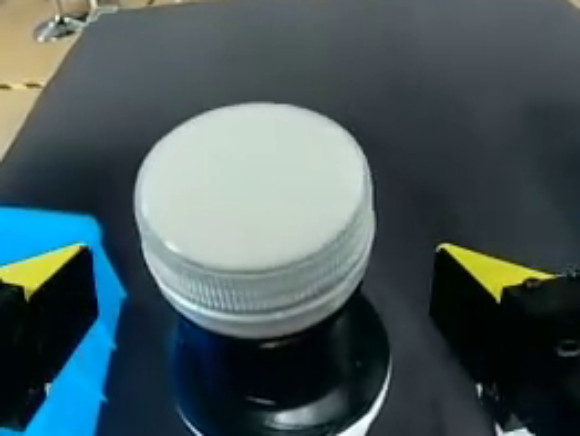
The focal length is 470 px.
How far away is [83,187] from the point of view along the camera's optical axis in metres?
0.349

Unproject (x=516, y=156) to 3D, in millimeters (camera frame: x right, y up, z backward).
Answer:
(183, 41, -346)

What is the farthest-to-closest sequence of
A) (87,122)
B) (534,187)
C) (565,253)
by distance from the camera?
(87,122), (534,187), (565,253)

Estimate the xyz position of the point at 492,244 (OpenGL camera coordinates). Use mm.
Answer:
(134, -24, -296)

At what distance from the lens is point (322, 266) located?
0.068 metres

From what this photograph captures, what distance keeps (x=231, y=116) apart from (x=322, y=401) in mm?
67

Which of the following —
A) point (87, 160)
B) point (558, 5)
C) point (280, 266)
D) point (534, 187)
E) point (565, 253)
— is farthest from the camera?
point (558, 5)

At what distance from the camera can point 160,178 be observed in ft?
0.245

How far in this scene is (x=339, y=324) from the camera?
3.45 inches

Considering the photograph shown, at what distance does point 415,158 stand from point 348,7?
27.8cm

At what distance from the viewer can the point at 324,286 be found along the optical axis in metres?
0.071

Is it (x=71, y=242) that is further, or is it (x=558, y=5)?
(x=558, y=5)

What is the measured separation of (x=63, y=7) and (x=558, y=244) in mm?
2819

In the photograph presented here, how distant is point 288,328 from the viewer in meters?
0.076

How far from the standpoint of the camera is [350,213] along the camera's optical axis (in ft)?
0.227

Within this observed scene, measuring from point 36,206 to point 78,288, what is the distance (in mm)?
271

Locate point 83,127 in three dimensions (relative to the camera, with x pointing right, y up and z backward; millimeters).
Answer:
(-192, 76, -400)

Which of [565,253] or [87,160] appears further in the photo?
[87,160]

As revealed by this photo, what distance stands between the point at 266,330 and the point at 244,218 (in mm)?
19

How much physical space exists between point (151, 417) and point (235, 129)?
20.9 cm

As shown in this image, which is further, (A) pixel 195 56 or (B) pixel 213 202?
(A) pixel 195 56

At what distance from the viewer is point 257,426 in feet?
0.342

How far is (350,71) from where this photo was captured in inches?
17.25
